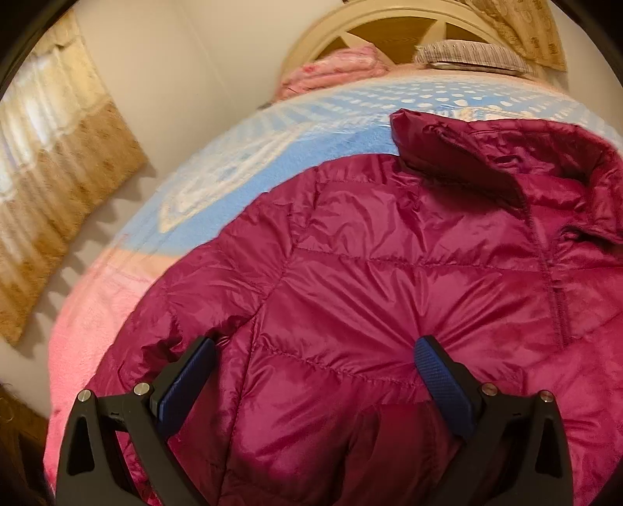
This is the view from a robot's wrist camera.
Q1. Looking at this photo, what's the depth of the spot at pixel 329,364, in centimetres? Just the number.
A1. 9.0

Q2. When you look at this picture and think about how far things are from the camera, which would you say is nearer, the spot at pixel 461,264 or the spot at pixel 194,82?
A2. spot at pixel 461,264

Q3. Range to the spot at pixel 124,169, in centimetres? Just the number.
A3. 102.4

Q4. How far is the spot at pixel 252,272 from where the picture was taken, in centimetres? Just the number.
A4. 13.5

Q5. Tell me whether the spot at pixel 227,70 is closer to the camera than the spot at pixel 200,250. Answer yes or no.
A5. No

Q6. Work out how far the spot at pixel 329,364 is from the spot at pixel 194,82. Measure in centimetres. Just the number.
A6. 217.1

